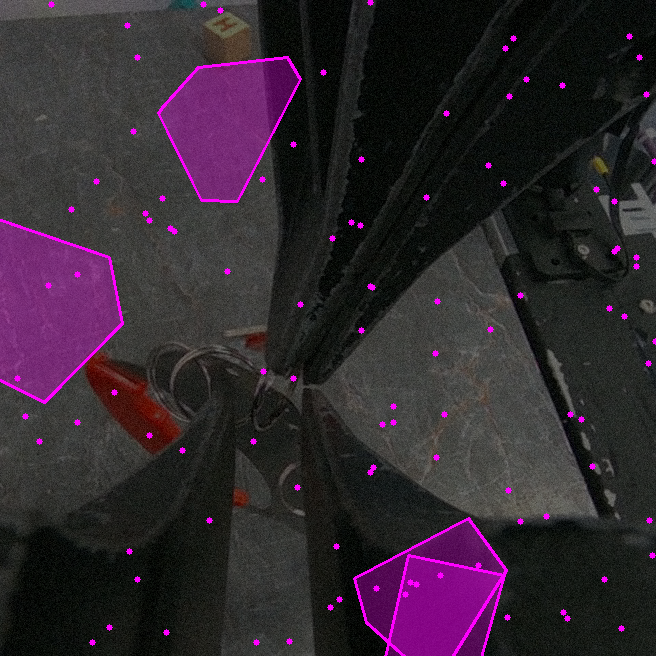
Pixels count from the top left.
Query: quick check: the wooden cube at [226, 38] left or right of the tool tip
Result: left
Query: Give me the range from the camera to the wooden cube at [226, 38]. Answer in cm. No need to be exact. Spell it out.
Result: fifty-one centimetres
